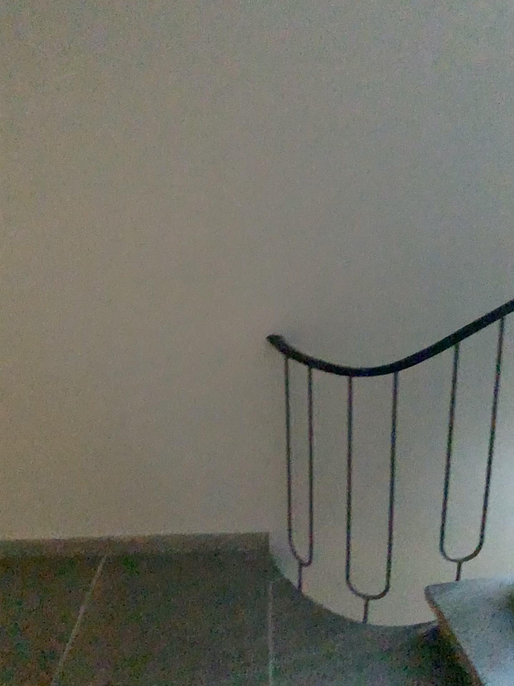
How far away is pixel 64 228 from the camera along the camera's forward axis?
6.51 feet

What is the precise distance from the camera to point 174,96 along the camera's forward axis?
1.86m

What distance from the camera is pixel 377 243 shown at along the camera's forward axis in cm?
200

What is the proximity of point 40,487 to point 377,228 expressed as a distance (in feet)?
5.42

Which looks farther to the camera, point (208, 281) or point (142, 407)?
point (142, 407)

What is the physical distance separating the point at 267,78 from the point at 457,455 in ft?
5.06

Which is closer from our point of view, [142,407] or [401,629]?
[401,629]

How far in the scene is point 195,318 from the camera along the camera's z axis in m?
2.08

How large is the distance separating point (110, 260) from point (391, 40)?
1.18 metres

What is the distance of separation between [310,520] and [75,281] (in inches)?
51.2

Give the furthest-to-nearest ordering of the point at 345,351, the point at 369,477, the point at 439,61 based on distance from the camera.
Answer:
the point at 369,477 → the point at 345,351 → the point at 439,61

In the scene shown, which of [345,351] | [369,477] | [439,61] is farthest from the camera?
[369,477]

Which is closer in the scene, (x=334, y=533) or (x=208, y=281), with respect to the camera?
(x=208, y=281)

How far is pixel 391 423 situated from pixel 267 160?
3.55 feet

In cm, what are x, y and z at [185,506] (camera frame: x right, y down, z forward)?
(-29, 69, 231)

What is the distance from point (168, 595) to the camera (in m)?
2.10

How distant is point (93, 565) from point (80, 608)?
206mm

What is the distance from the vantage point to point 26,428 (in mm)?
2211

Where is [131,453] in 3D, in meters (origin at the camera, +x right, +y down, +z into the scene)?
(-0.49, 0.46, 2.24)

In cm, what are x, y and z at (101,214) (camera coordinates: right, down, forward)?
(-53, -42, 197)

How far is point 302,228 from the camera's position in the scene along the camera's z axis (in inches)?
78.1

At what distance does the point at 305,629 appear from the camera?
1921 millimetres

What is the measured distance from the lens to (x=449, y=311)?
6.79 ft
